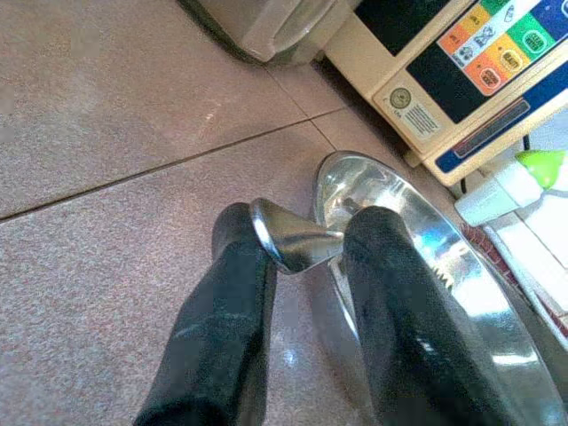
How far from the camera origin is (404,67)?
325 mm

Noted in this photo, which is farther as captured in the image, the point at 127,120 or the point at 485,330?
the point at 485,330

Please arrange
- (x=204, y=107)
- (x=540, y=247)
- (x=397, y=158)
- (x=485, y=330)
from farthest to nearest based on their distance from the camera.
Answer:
1. (x=540, y=247)
2. (x=397, y=158)
3. (x=485, y=330)
4. (x=204, y=107)

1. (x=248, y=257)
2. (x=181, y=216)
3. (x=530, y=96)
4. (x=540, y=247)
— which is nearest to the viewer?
(x=248, y=257)

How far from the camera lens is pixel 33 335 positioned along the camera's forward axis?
0.09 m

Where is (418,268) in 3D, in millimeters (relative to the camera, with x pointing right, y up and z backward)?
(26, -11, -70)

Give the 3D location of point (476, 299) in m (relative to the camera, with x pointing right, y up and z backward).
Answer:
(0.136, -0.063, -0.256)

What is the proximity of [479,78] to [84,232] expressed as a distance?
326 millimetres

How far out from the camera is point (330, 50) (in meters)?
0.34

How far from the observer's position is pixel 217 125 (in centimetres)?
19.1

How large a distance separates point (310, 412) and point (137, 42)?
19.2 cm

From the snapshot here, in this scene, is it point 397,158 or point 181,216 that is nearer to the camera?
point 181,216

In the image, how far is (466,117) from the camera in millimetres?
322

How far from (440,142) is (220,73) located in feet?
0.72

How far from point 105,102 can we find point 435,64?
280mm

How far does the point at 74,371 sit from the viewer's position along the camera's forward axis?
0.288 ft

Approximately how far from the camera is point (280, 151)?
22.0cm

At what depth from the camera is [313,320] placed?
152 mm

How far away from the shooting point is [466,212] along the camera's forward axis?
0.41m

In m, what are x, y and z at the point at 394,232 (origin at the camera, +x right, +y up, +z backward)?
(0.025, -0.005, -0.084)

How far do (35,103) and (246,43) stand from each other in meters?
0.14

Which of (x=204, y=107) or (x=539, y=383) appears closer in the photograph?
(x=204, y=107)

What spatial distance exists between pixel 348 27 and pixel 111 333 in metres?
0.33
